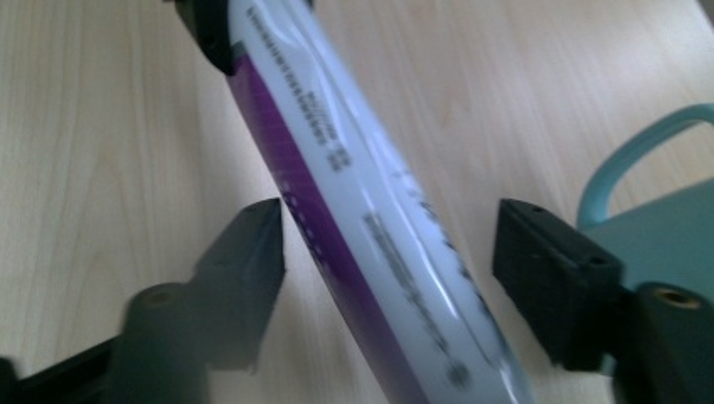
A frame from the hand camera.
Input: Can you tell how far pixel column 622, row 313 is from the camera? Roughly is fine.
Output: 7 centimetres
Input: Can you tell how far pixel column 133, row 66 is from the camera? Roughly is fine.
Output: 17 centimetres
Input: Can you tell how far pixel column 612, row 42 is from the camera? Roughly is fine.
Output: 30 centimetres
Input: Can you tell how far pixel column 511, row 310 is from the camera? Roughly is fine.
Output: 18 centimetres
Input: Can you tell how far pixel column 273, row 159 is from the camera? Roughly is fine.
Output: 8 centimetres
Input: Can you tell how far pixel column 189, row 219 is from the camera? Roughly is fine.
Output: 15 centimetres
